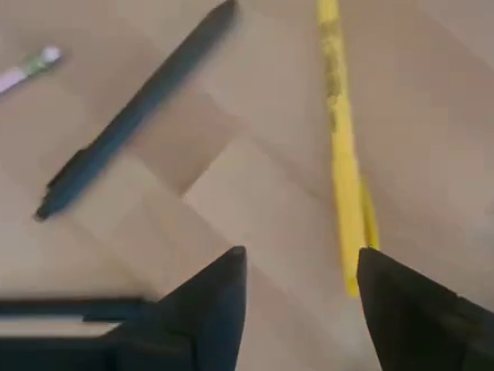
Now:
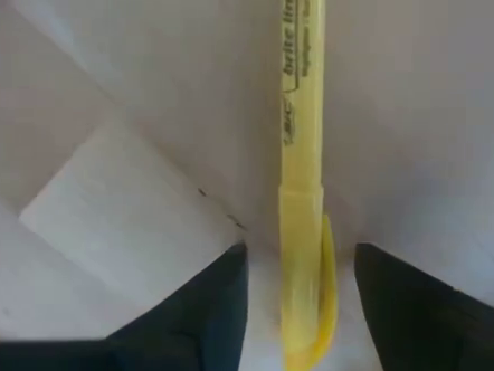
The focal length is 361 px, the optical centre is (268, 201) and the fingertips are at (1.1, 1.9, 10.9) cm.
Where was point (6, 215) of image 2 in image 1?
[175, 198]
